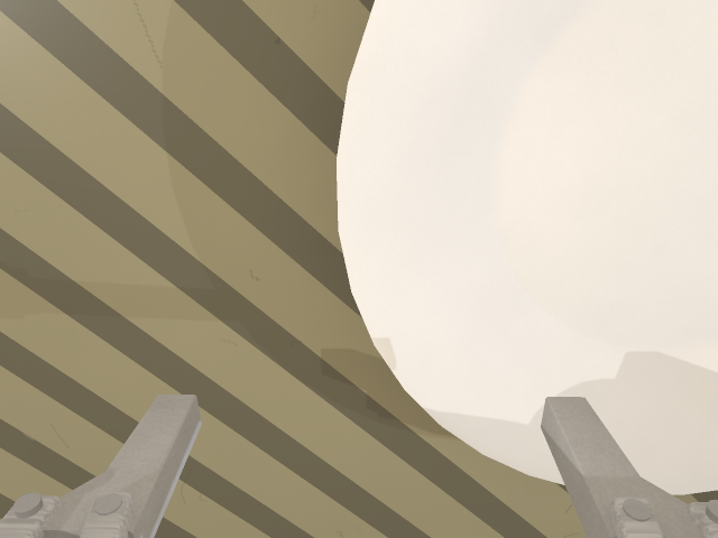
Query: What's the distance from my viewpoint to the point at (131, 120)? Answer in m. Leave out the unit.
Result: 0.143
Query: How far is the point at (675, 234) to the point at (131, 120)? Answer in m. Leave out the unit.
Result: 0.157
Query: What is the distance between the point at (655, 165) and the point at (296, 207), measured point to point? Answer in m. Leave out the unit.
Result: 0.101
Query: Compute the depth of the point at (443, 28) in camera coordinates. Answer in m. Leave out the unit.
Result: 0.120
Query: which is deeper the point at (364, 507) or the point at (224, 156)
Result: point at (364, 507)
